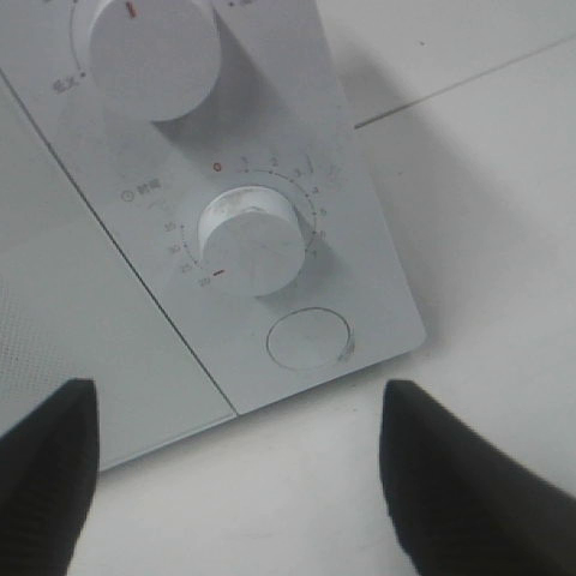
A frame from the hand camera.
left or right the round button located at [310, 339]: Right
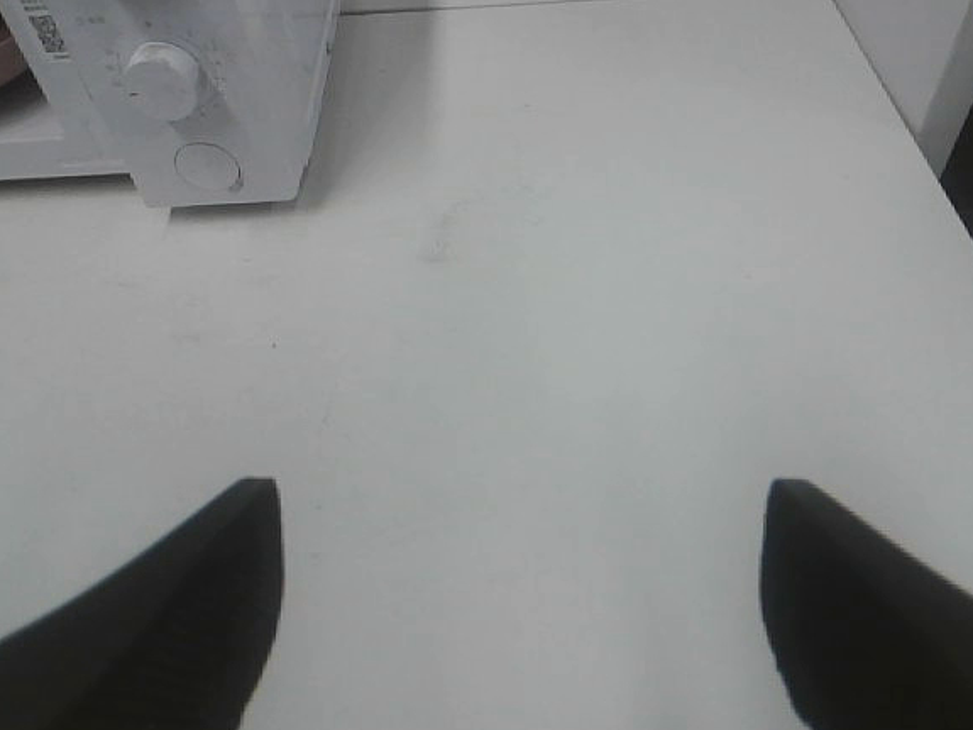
left or right the microwave located at [164, 65]: Left
